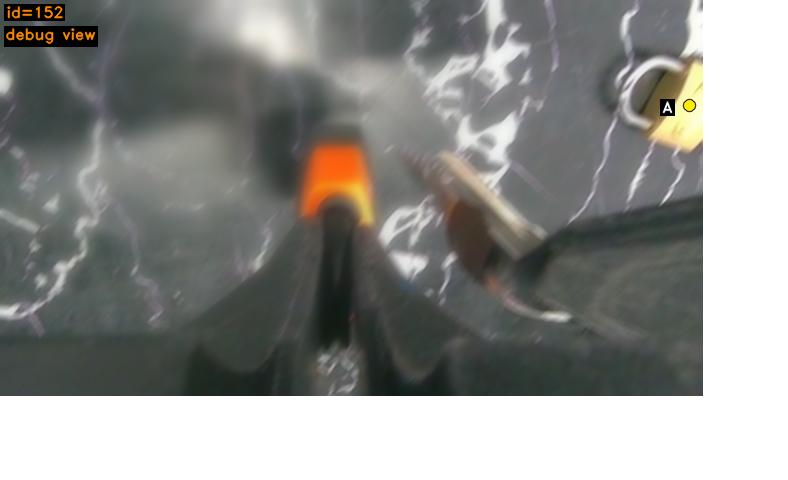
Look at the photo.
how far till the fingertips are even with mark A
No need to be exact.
10 cm
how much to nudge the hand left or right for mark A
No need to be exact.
15 cm to the right
